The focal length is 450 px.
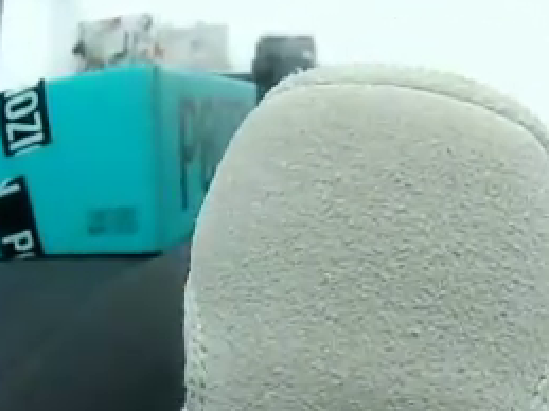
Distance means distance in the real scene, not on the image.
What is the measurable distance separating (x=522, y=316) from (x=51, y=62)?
4.108m

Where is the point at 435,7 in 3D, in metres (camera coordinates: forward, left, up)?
(2.843, -1.041, 1.481)

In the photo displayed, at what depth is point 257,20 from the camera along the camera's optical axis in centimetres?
307.2

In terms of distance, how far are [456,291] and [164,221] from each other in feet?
1.098

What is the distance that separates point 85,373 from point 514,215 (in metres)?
0.207

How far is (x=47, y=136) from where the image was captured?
0.351 metres

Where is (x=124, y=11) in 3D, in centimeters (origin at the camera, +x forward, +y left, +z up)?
(325.0, 122.5, 162.2)

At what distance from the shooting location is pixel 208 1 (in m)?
3.119

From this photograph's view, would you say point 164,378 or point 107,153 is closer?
point 164,378

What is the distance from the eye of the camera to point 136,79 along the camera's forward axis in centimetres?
33.2

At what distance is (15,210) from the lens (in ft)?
1.219

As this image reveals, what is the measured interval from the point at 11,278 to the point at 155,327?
0.597 feet

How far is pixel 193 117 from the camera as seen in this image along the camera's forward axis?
1.405 ft

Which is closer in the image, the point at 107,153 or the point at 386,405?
the point at 386,405

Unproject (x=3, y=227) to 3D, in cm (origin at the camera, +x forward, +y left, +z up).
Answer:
(37.8, 26.2, -0.2)

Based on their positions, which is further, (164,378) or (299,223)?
(164,378)

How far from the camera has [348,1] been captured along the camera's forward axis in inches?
115.77

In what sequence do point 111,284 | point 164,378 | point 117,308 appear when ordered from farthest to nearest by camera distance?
point 111,284
point 117,308
point 164,378

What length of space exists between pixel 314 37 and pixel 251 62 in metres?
0.472

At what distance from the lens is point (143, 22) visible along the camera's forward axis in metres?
3.236

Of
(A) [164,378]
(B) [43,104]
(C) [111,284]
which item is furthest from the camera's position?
(B) [43,104]

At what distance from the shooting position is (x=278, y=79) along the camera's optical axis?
2.724m

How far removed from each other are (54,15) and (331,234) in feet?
13.776
